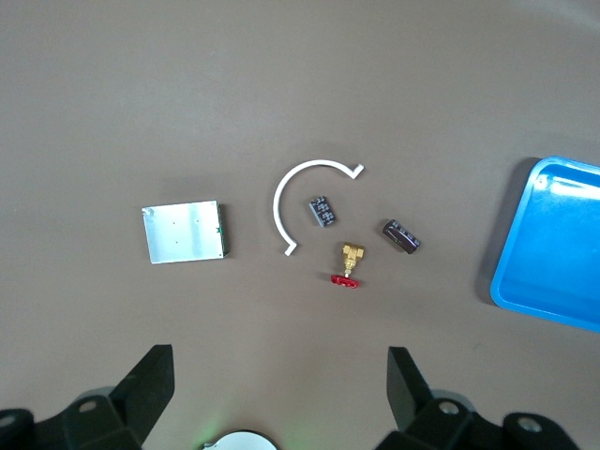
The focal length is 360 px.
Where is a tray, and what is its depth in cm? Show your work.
Location: (547, 278)
Edges: (543, 317), (582, 163)
Apparent span = sqrt((582 - 543)^2 + (317 - 163)^2) = 159 px
Physical span ≈ 26.2 cm
Distance = focal length * physical span / apparent span = 360 * 26.2 / 159 = 59.3 cm
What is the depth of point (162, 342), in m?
0.691
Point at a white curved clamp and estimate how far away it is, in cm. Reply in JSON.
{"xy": [352, 173], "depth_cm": 60.3}
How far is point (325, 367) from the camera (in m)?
0.683
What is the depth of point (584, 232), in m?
0.621
